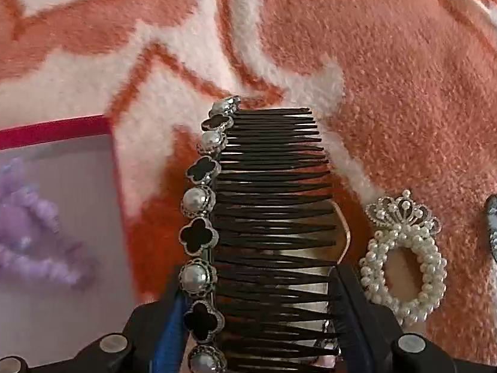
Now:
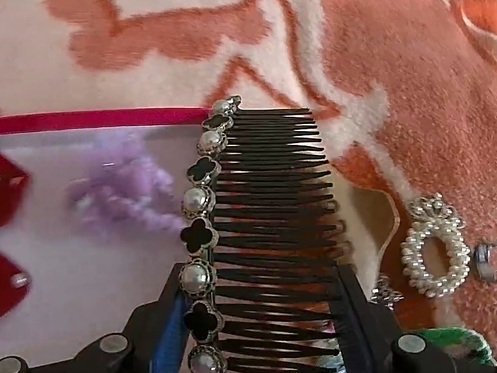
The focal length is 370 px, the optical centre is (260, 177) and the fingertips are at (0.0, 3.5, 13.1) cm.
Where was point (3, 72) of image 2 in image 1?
out of view
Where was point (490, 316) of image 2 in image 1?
[475, 342]
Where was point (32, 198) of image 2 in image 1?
out of view
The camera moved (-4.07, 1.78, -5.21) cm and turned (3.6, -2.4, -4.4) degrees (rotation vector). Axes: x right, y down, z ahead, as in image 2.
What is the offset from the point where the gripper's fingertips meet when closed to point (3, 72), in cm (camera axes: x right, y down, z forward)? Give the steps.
Match in image 1: out of view, so can't triangulate
Depth by eye ≈ 24.1 cm
Right of the camera ≈ -21.0 cm
Down from the camera ≈ -8.6 cm
From the fingertips = (right, down, depth) - fingertips = (-21.0, -8.6, 24.1) - (0.0, 3.5, 13.1) = (-21.0, -12.1, 11.0) cm
Between the fingers? no
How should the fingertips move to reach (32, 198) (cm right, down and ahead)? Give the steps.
Match in image 1: out of view, so can't triangulate
Depth by eye ≈ 19.5 cm
Right of the camera ≈ -14.0 cm
Down from the camera ≈ 1.3 cm
From the fingertips = (right, down, depth) - fingertips = (-14.0, 1.3, 19.5) - (0.0, 3.5, 13.1) = (-14.0, -2.2, 6.4) cm
Between the fingers? no
